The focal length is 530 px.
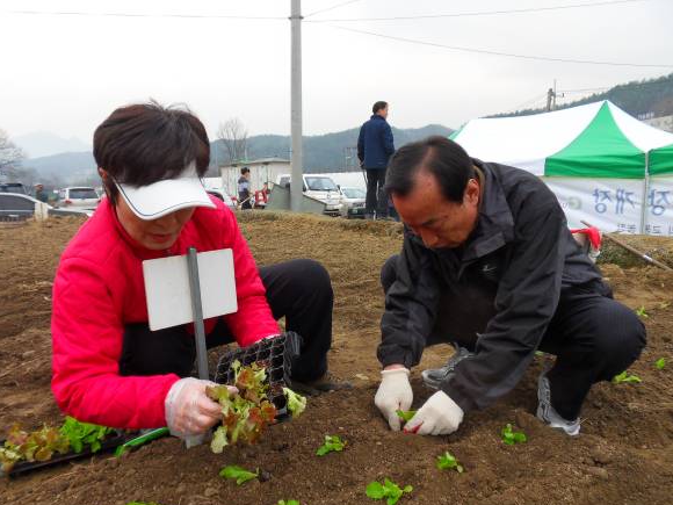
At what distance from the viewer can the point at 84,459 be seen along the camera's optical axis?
6.56 ft

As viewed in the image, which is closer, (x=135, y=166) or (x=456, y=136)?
(x=135, y=166)

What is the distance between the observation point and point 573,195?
32.0 feet

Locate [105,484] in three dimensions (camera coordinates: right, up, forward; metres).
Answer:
(-0.70, -0.70, 1.58)

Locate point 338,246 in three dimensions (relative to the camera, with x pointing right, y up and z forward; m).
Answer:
(0.02, 0.08, 6.94)

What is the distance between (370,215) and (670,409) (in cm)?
732

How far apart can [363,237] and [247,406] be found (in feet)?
20.7

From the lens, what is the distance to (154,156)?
1.49 metres

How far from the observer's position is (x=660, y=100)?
92.4ft

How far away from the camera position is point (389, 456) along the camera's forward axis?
173 cm

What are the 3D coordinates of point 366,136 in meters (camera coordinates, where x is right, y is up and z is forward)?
(0.49, 1.91, 8.72)

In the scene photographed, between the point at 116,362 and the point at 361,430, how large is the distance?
0.87 meters

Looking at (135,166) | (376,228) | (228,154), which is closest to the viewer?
(135,166)

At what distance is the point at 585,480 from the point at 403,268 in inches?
40.4

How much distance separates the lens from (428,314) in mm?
2255

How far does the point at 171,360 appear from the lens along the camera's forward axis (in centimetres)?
197

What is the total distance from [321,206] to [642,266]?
8.36 metres

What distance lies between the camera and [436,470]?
64.8 inches

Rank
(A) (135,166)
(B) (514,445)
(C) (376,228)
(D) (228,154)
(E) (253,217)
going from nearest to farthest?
(A) (135,166)
(B) (514,445)
(C) (376,228)
(E) (253,217)
(D) (228,154)

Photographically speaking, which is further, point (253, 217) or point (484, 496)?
point (253, 217)

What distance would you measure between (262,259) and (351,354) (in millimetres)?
3119

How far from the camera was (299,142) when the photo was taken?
11034mm

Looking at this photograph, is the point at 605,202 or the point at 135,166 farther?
the point at 605,202
